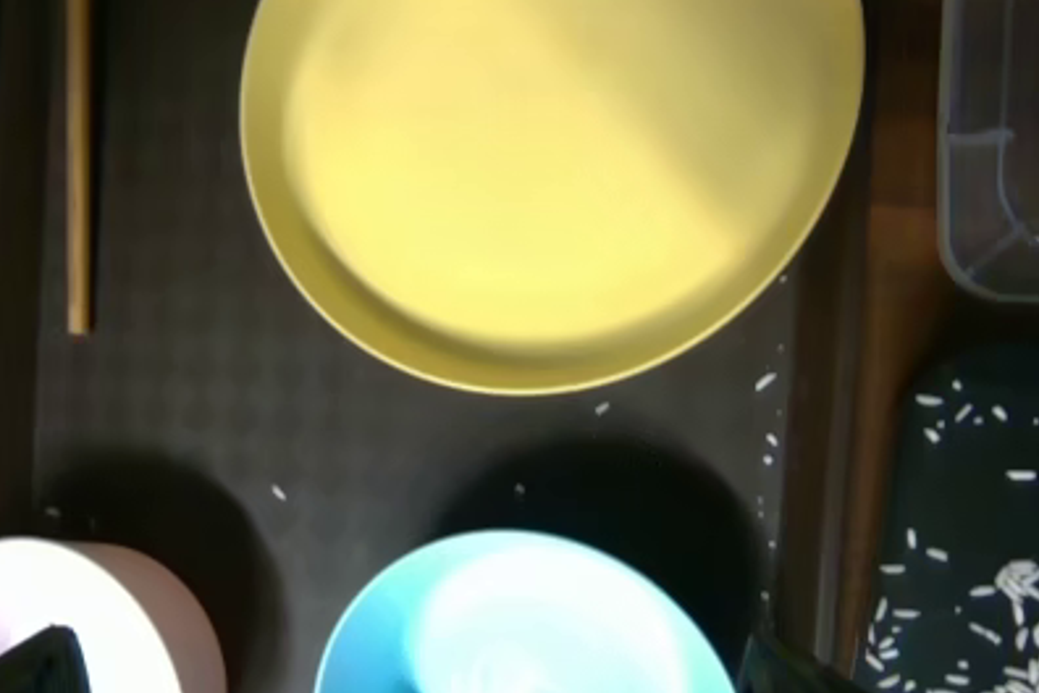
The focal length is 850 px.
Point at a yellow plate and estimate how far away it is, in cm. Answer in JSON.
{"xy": [552, 95], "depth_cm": 26.9}
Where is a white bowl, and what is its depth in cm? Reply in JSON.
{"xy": [27, 584], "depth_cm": 30.4}
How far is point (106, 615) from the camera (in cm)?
32.0
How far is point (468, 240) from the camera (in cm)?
27.8
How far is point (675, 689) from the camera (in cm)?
25.5
